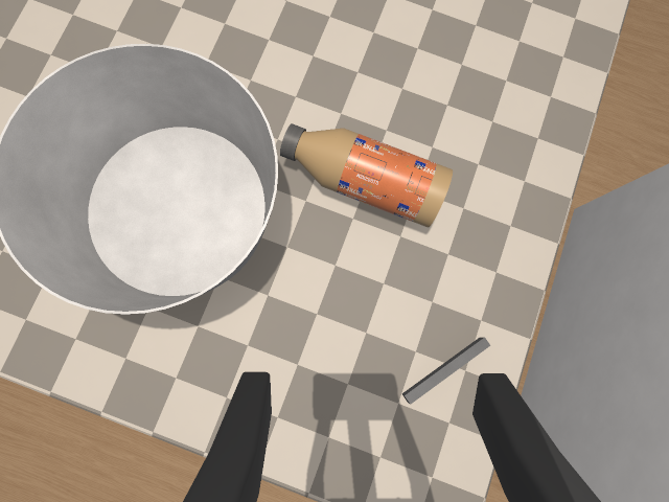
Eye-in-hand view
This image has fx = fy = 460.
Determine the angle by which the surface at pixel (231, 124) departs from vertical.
11°
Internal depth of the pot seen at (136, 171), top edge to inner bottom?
98 mm
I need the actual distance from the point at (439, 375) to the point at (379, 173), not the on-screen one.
179 mm
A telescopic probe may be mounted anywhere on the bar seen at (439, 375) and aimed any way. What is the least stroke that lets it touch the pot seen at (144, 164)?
174 mm
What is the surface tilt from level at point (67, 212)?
79°
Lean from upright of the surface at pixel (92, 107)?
10°
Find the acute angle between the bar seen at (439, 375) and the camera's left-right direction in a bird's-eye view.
34°
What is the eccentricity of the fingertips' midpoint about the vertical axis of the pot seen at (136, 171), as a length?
185 mm
